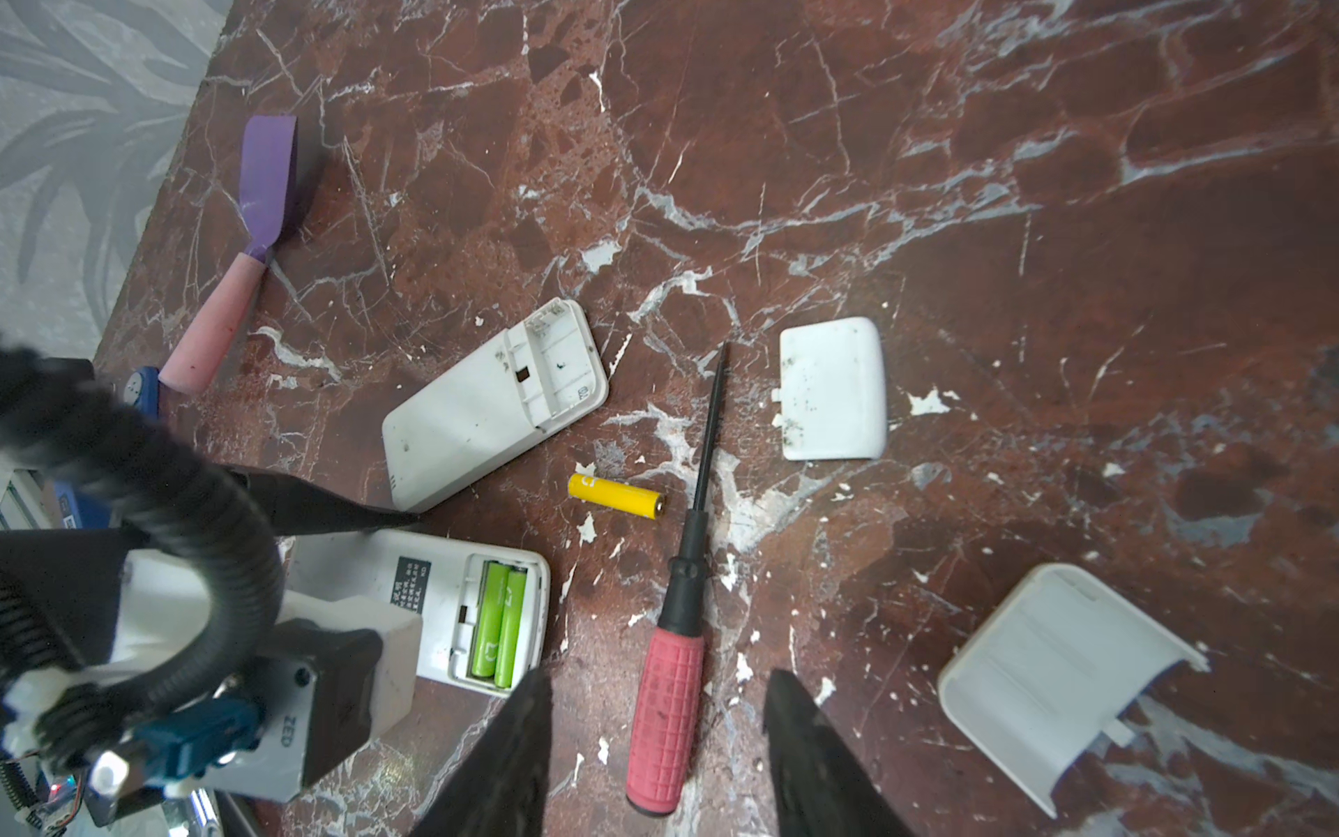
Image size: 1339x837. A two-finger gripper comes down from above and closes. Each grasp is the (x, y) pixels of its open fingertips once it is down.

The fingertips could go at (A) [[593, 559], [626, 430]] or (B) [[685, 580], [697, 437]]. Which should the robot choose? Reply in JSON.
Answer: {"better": "A", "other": "misses"}

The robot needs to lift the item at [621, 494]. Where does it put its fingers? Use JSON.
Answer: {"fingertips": [[612, 536], [627, 455]]}

